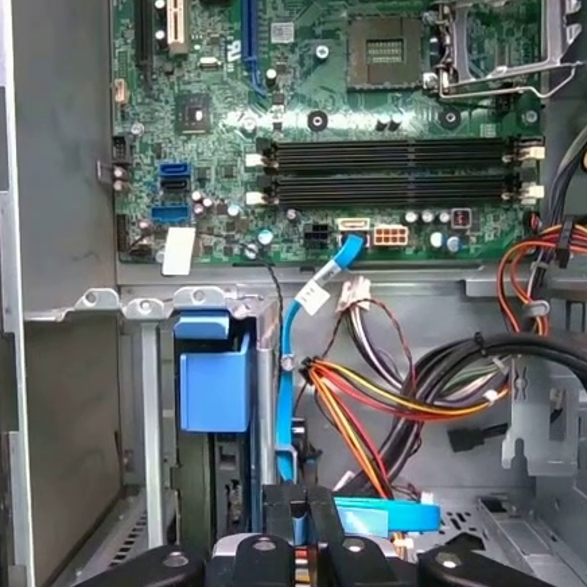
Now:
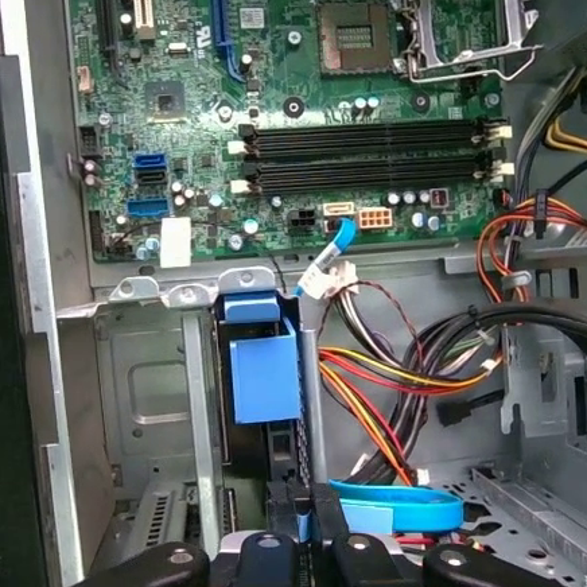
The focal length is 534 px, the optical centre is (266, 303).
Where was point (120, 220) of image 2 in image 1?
[143, 224]
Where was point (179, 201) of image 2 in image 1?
[198, 209]
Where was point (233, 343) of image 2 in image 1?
[183, 356]
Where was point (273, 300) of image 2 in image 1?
[224, 319]
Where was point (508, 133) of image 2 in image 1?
[540, 154]
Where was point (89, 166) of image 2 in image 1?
[118, 172]
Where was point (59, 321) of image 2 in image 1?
[28, 323]
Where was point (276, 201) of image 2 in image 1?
[291, 213]
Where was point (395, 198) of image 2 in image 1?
[412, 216]
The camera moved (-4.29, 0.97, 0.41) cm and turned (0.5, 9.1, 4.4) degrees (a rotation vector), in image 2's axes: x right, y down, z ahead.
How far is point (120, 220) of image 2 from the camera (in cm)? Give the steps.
Same point in image 1: (143, 224)
Lens distortion: small
Without the rotation = (143, 224) rotated by (-0.5, -9.1, -4.4) degrees = (44, 238)
Parallax in x = 44 - 120 = -76 px
Pixels from centre = 44 - 266 = -222 px
Depth = (focal length × move right - pixels from centre × move ahead) / parallax = (534 × (-4.29) - (-222) × 0.41) / (-76) = (-2290.86 - (-91.02)) / (-76) = -2199.84 / (-76) = 28.9 cm
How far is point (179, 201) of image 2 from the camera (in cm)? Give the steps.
Same point in image 1: (198, 209)
Lens distortion: small
Without the rotation = (198, 209) rotated by (-0.5, -9.1, -4.4) degrees = (102, 220)
Parallax in x = 102 - 179 = -77 px
Pixels from centre = 102 - 266 = -164 px
Depth = (focal length × move right - pixels from centre × move ahead) / parallax = (534 × (-4.29) - (-164) × 0.41) / (-77) = (-2290.86 - (-67.24)) / (-77) = -2223.62 / (-77) = 28.9 cm
